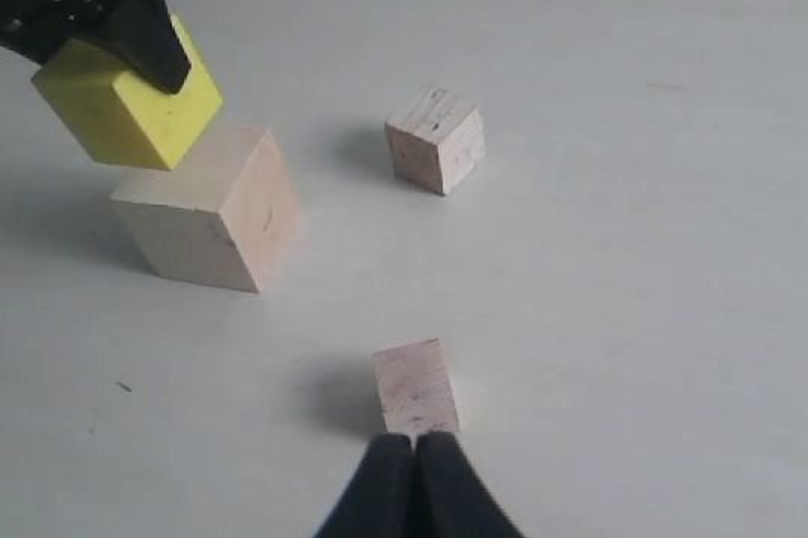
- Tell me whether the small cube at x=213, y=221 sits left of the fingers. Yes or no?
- yes
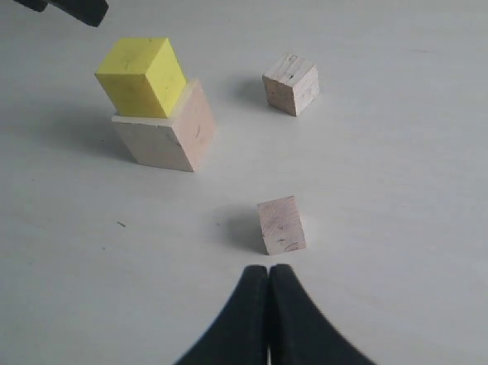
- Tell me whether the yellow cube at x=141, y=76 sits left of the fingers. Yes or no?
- yes
